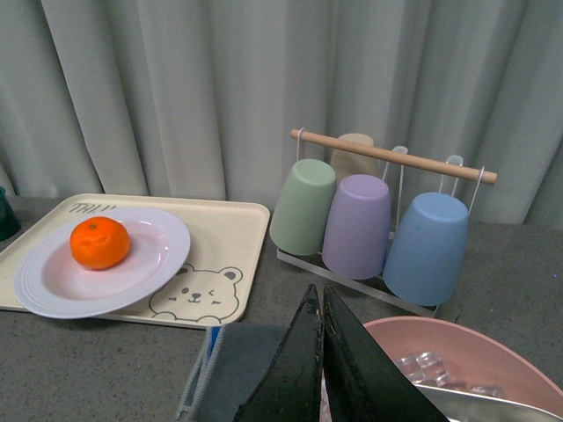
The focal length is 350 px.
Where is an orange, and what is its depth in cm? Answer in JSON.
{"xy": [100, 242], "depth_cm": 46.7}
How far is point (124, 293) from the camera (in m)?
0.422
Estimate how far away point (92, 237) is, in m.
0.466
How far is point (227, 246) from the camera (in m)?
0.547
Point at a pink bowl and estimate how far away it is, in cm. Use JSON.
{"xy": [476, 360], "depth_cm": 29.2}
